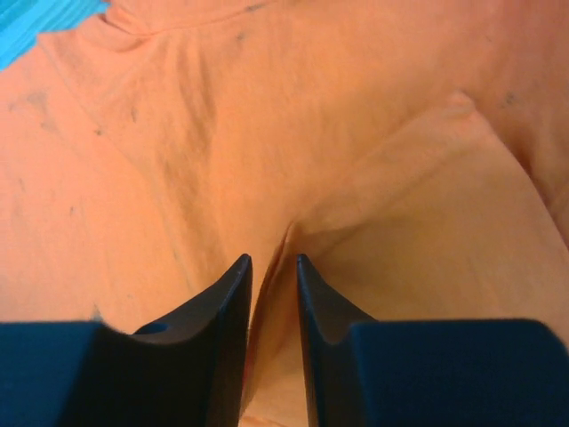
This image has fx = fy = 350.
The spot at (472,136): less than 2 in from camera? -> no
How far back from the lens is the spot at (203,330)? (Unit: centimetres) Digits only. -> 7.1
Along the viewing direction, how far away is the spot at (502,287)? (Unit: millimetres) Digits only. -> 127
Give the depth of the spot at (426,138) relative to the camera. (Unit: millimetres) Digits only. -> 126
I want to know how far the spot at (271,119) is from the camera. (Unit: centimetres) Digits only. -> 15.6
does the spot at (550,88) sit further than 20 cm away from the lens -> no
